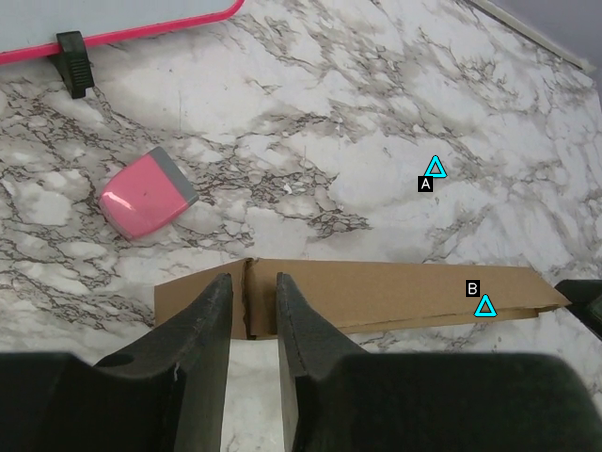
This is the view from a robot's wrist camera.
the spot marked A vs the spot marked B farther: the spot marked A
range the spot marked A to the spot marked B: 25.7 cm
